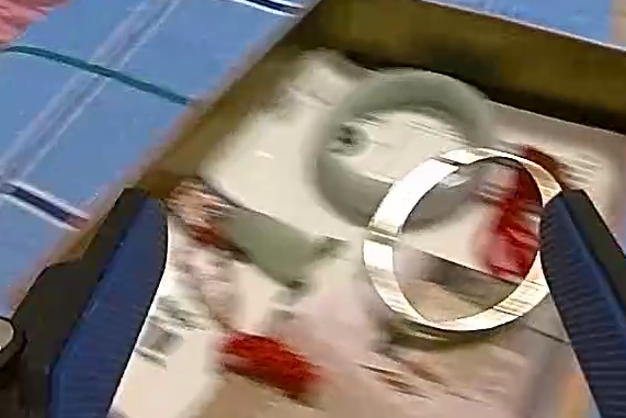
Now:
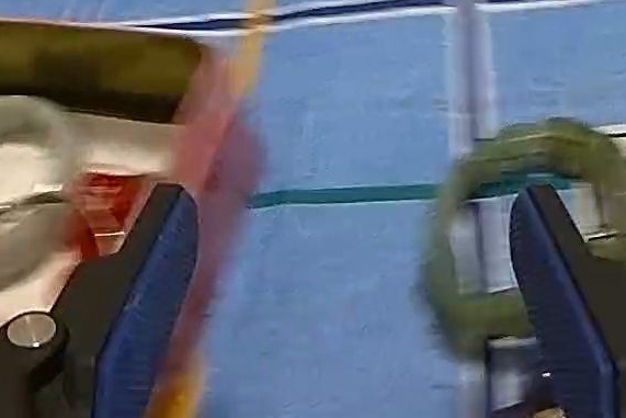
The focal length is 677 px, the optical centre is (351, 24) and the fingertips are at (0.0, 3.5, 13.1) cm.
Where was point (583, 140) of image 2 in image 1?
out of view
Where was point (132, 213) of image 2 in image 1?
[570, 186]
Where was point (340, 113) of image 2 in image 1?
out of view
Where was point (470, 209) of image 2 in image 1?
out of view
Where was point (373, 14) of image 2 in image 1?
out of view
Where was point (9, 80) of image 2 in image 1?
[399, 59]
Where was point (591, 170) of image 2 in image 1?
out of view
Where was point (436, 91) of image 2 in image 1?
out of view
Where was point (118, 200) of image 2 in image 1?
[545, 171]
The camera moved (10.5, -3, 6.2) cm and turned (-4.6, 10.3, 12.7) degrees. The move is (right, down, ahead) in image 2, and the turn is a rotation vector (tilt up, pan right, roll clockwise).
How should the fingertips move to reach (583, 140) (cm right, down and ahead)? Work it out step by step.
Match in image 1: out of view, so can't triangulate
Depth ≈ 18.3 cm
Right of the camera ≈ 6.6 cm
Down from the camera ≈ 3.3 cm
Offset = (right, down, depth) - fingertips = (6.6, 3.3, 18.3) - (0.0, 3.5, 13.1) = (6.6, -0.2, 5.2) cm
Is that point where the fingertips would close? no
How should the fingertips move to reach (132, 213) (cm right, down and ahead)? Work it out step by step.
Match in image 1: (570, 186)
Lens distortion: too large to triangulate
Depth ≈ 18.7 cm
Right of the camera ≈ -6.5 cm
Down from the camera ≈ 5.6 cm
Offset = (right, down, depth) - fingertips = (-6.5, 5.6, 18.7) - (0.0, 3.5, 13.1) = (-6.5, 2.1, 5.6) cm
Is that point where the fingertips would close? no
